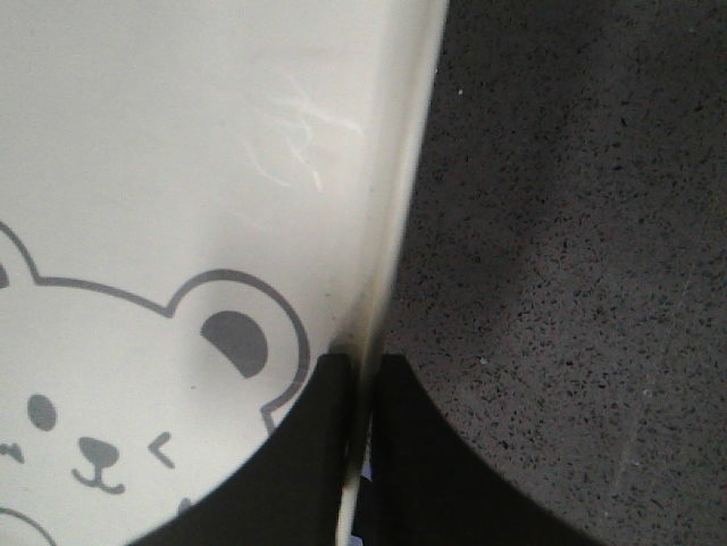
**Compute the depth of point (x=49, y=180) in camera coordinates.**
5.5 inches

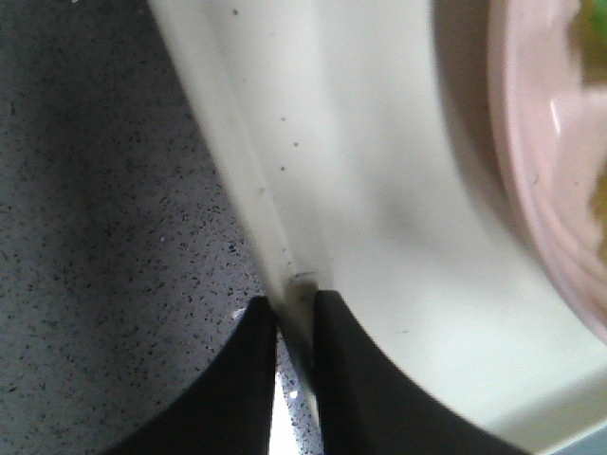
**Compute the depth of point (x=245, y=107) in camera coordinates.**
4.8 inches

